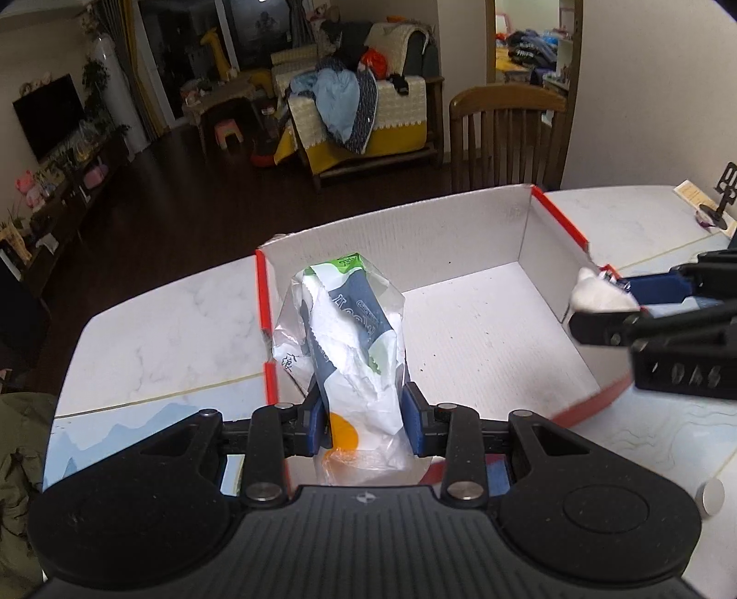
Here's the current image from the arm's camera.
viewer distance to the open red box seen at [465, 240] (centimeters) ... 34.4
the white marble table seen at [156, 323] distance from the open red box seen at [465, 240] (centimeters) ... 39.8
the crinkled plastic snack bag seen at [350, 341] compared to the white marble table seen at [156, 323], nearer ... crinkled plastic snack bag
